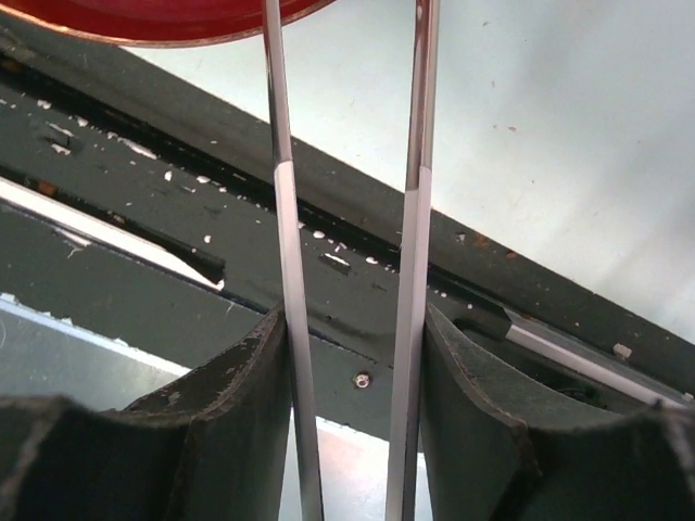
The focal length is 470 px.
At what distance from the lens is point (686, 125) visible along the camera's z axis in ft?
0.770

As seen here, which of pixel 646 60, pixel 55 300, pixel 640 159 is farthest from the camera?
pixel 55 300

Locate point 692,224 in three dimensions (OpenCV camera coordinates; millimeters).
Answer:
(197, -21, 259)

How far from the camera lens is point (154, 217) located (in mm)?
254

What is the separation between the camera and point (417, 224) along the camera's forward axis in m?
0.126

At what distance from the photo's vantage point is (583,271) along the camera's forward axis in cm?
27.2

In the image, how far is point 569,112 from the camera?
23.2 centimetres

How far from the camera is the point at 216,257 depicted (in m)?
0.267

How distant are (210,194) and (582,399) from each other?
0.258 meters

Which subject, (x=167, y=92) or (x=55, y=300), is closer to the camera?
(x=167, y=92)

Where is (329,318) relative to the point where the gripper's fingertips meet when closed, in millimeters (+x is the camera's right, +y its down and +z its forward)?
(-13, 18, 132)

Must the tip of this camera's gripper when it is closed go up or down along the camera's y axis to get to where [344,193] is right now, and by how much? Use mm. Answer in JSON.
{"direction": "up", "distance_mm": 53}

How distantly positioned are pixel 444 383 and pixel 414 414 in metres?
0.033

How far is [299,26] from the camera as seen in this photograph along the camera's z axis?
215 mm

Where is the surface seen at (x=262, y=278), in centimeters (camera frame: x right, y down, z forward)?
(-4.9, 1.0, 27.0)

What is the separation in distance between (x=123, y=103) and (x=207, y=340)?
13.8 cm

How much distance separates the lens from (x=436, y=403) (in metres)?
0.100

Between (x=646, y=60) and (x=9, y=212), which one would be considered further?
(x=9, y=212)

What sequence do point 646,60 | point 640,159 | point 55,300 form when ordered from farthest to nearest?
point 55,300
point 640,159
point 646,60

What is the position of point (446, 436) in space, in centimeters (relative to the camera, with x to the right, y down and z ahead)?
(1.9, 3.3, 8.7)

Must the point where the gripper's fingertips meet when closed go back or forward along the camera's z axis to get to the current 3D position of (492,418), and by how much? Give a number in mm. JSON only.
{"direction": "back", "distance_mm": 84}

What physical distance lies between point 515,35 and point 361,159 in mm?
93

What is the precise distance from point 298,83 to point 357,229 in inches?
3.31

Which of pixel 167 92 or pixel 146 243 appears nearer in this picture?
pixel 167 92

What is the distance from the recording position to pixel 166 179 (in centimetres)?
24.5

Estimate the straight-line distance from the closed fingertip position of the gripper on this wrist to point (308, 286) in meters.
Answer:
0.125

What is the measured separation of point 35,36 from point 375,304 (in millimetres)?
218
